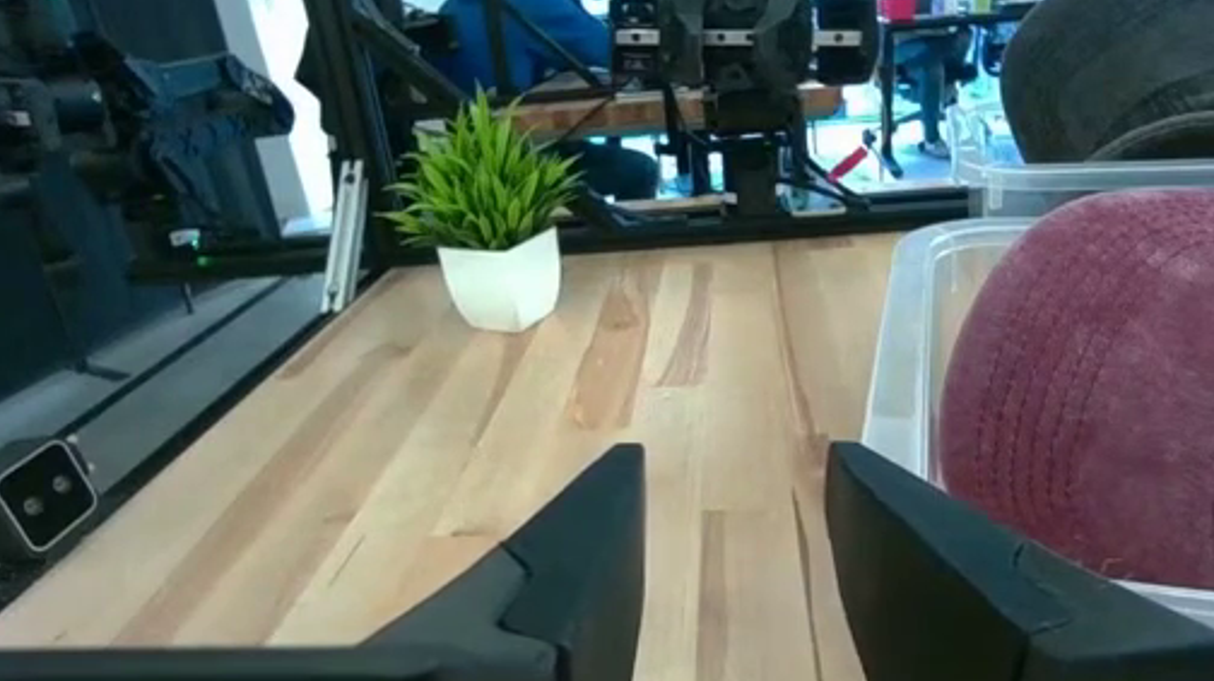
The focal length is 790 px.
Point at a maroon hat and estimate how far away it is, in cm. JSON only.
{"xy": [1195, 400], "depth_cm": 19.7}
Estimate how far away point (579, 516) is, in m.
0.08
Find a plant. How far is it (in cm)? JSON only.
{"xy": [482, 186], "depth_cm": 54.9}
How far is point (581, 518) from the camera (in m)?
0.08
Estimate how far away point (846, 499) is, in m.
0.10
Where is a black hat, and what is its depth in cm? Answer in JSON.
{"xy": [1200, 51], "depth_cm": 37.2}
